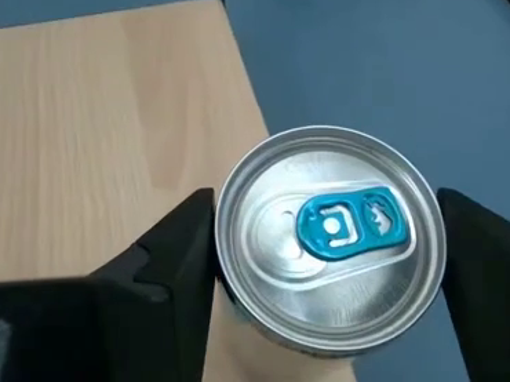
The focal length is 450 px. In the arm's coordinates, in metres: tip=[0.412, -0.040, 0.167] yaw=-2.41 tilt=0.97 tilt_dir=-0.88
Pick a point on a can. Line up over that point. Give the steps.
Can: pixel (328, 247)
Going straight down, the gripper lands at: (333, 212)
Gap right in the image ~ -0.003 m
Gap up in the image ~ -0.012 m
Image right, in the arm's axes = (cos(yaw), sin(yaw)) = (cos(-2.41), sin(-2.41)) = (-0.744, -0.668)
Image up, in the arm's axes = (-sin(yaw), cos(yaw)) = (0.668, -0.744)
Move = gap right * image right + gap up * image up = -0.003 * (-0.744, -0.668) + (-0.012) * (0.668, -0.744) = (-0.006, 0.011) m
Goal = tip + move = (0.412, -0.040) + (-0.006, 0.011) = (0.406, -0.029) m
Length of the move = sqrt((-0.006)**2 + 0.011**2) = 0.013 m
Lined up to begin with (within 0.02 m)? 0.013 < 0.02, so yes
